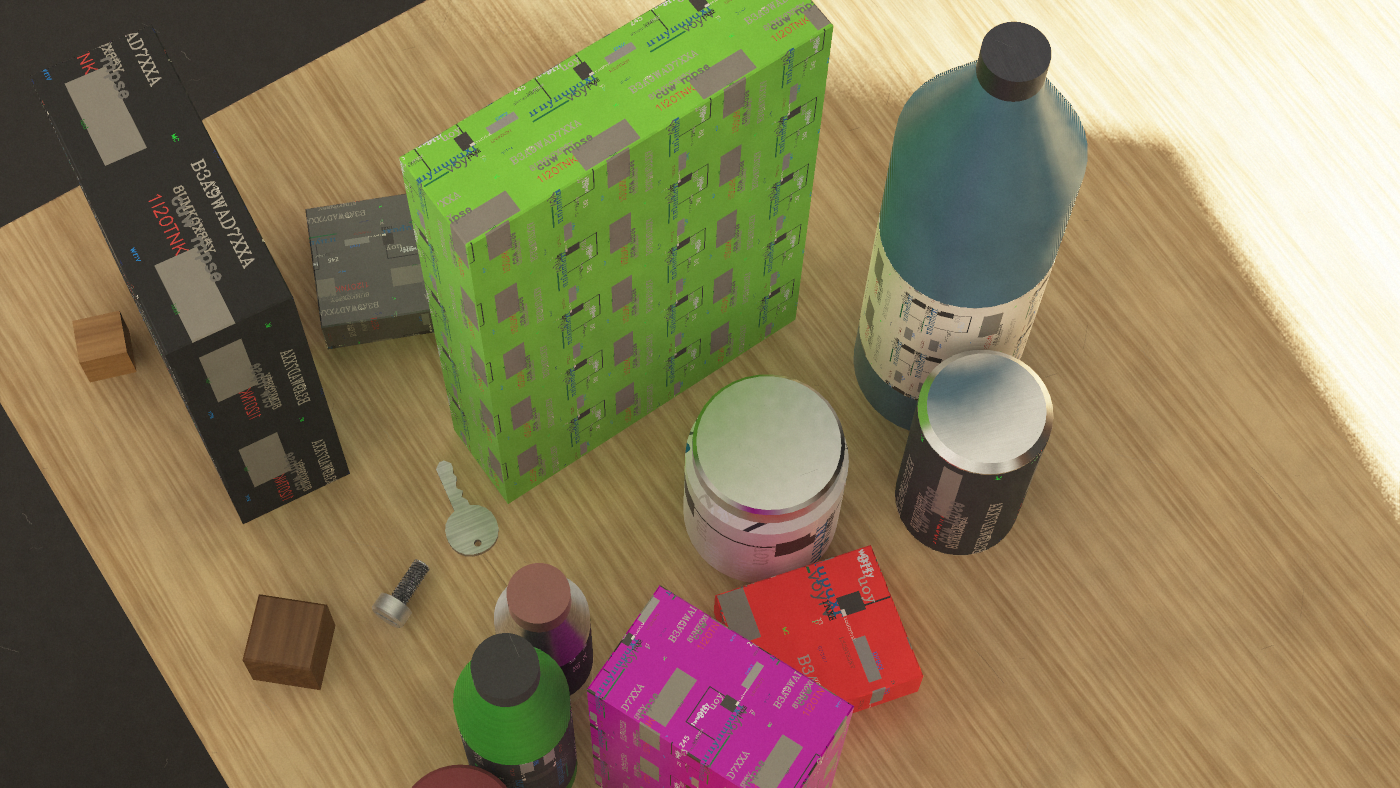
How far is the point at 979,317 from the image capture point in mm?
1099

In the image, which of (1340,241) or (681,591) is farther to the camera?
(1340,241)

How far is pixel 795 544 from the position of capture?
114.3 cm

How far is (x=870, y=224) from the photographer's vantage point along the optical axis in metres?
1.283

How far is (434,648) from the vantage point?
1.177 metres

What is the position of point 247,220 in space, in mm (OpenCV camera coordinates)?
(-205, -79, 1037)

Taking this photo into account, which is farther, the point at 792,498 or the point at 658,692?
the point at 792,498

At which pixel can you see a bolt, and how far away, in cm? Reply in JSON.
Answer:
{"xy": [400, 597], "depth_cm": 117.4}

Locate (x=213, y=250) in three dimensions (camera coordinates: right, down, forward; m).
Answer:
(-0.220, -0.065, 1.031)

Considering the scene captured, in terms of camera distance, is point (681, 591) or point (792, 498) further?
point (681, 591)

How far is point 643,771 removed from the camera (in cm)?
106.5

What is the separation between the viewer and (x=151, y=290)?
1022 mm

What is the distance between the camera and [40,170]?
2034 mm

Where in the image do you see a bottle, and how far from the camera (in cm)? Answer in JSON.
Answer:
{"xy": [550, 620], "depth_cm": 106.4}

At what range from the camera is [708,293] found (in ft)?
3.765

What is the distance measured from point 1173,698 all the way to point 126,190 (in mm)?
578

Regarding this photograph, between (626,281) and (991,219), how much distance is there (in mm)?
176

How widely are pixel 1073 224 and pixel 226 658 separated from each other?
52.1cm

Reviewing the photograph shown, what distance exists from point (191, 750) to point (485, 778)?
839 mm
